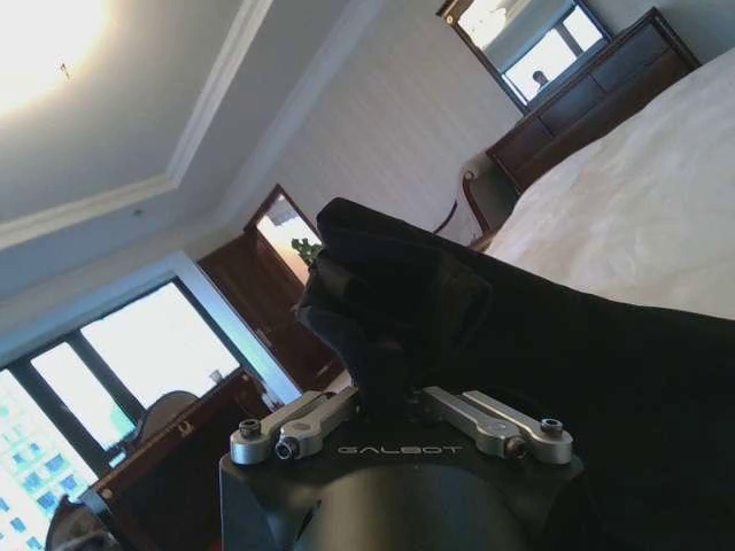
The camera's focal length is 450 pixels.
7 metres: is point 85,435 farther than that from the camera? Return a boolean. False
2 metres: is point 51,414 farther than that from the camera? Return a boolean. True
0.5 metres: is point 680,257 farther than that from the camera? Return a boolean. False
